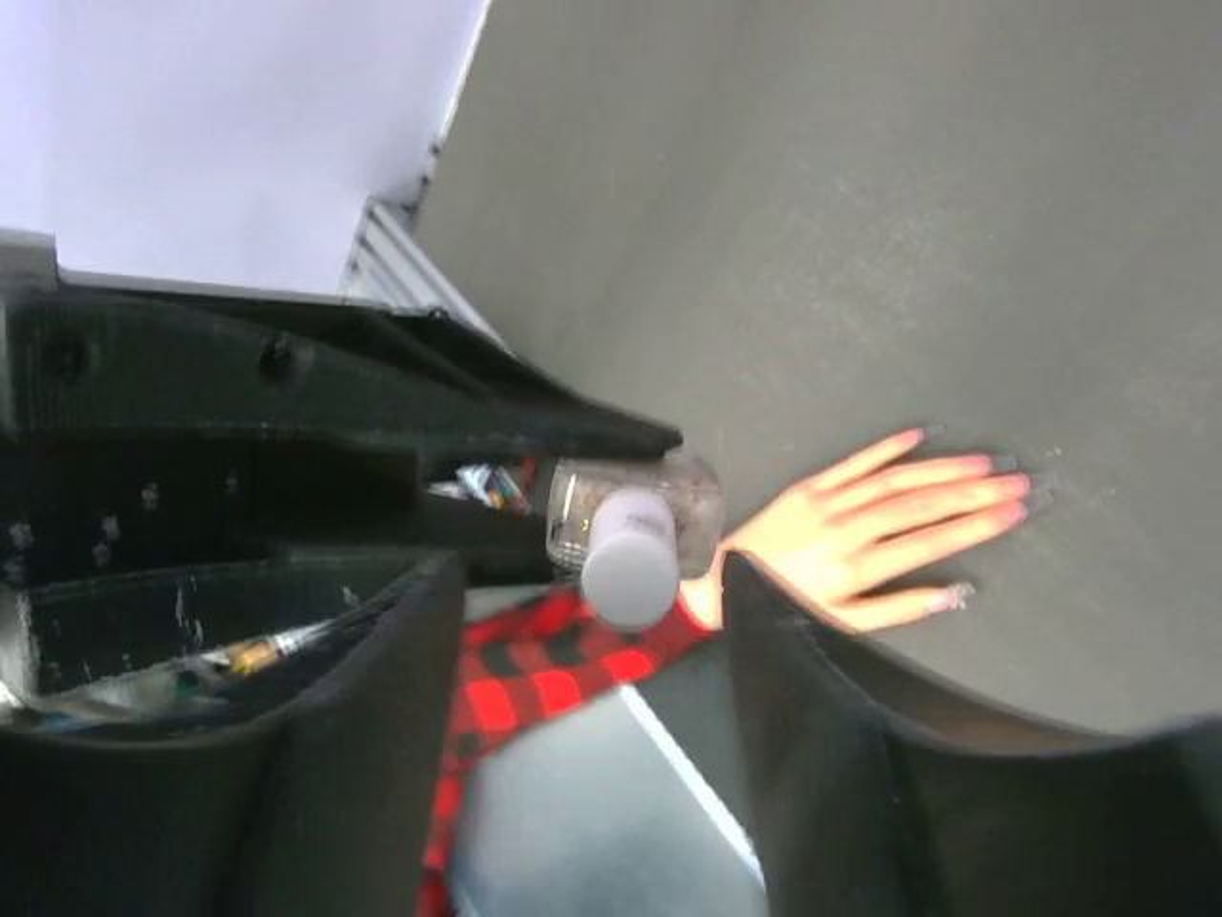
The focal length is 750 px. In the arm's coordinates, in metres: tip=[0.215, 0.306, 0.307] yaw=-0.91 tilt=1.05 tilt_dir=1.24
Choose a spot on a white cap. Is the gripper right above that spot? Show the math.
White cap: pixel (631, 574)
Where the gripper would land: (1002, 485)
Gap right in the picture ≈ 0.026 m (measured parallel to the ground, though from here the point appears left of the landing spot)
Gap up in the picture ≈ 0.005 m (measured parallel to the ground, though from here the point appears below the landing spot)
Picture right, in the arm's axes = (cos(yaw), sin(yaw)) = (cos(-0.91), sin(-0.91)) = (0.614, -0.790)
Picture up, in the arm's axes = (-sin(yaw), cos(yaw)) = (0.790, 0.614)
Move = gap right · picture right + gap up · picture up = 0.026 · (0.614, -0.790) + 0.005 · (0.790, 0.614) = (0.020, -0.017) m
New position = tip + move = (0.215, 0.306) + (0.020, -0.017) = (0.235, 0.289) m
Length of the move = √(0.020² + (-0.017)²) = 0.026 m
Lined up (within 0.02 m)? 0.026 ≥ 0.02, so no
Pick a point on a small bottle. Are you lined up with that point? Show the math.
Small bottle: pixel (638, 526)
Where the gripper would land: (1002, 485)
Gap right in the picture ≈ 0.023 m (measured parallel to the ground, though from here the point appears left of the landing spot)
Gap up in the picture ≈ 0.011 m (measured parallel to the ground, though from here the point appears below the landing spot)
Picture right, in the arm's axes = (cos(yaw), sin(yaw)) = (cos(-0.91), sin(-0.91)) = (0.614, -0.790)
Picture up, in the arm's axes = (-sin(yaw), cos(yaw)) = (0.790, 0.614)
Move = gap right · picture right + gap up · picture up = 0.023 · (0.614, -0.790) + 0.011 · (0.790, 0.614) = (0.023, -0.011) m
New position = tip + move = (0.215, 0.306) + (0.023, -0.011) = (0.238, 0.295) m
Length of the move = √(0.023² + (-0.011)²) = 0.025 m
Lined up (within 0.02 m)? 0.025 ≥ 0.02, so no
